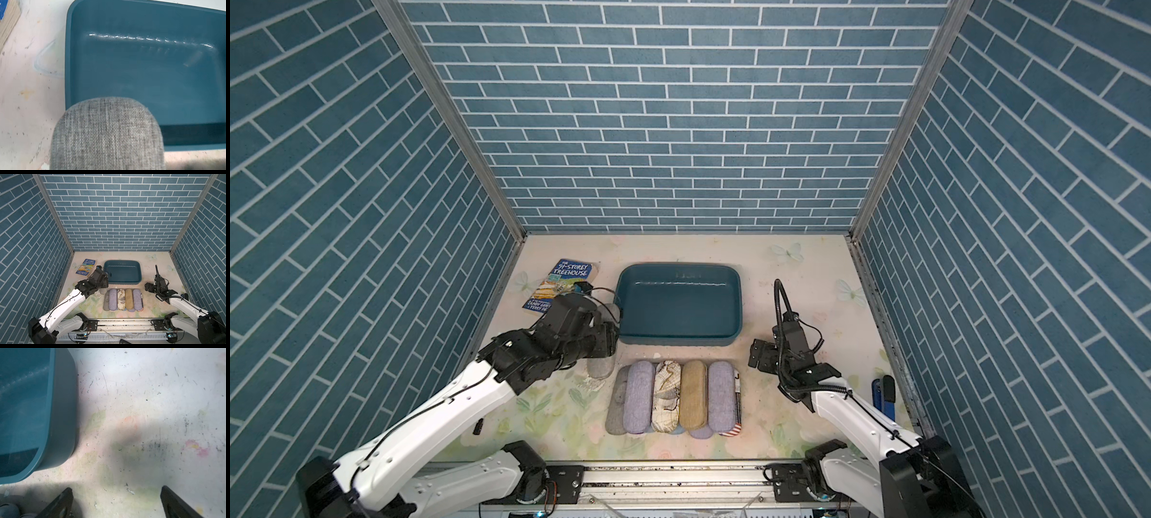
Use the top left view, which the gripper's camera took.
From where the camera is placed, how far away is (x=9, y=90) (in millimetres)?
284

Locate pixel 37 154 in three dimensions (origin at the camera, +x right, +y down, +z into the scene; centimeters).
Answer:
(-12.5, 10.6, 25.0)

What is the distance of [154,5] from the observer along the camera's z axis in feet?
1.080

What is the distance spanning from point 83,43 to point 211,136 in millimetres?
307

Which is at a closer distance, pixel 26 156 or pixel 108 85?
pixel 26 156

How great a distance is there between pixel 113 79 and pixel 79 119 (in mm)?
255

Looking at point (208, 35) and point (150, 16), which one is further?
point (208, 35)

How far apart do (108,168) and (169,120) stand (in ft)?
0.893

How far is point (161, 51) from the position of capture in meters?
0.376

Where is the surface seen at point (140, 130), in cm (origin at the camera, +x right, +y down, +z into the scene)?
(1.2, 2.0, 7.2)

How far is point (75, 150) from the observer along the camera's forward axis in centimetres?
6.9

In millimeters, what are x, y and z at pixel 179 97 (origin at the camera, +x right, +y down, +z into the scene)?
(135, 26, 337)

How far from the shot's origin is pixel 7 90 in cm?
28.4

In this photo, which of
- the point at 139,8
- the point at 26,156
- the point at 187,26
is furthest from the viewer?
the point at 187,26

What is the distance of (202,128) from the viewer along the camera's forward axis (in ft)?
1.050

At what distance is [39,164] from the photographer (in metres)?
0.243

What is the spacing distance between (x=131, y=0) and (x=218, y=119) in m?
0.275

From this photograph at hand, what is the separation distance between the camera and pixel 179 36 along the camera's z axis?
0.388m

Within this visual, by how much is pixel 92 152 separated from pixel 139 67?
0.968 feet

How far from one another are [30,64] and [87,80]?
0.356ft

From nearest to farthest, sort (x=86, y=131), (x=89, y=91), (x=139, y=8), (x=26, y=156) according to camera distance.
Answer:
(x=86, y=131) → (x=26, y=156) → (x=89, y=91) → (x=139, y=8)

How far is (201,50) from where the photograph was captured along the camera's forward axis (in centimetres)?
39.8

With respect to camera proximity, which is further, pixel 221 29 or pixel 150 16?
pixel 221 29
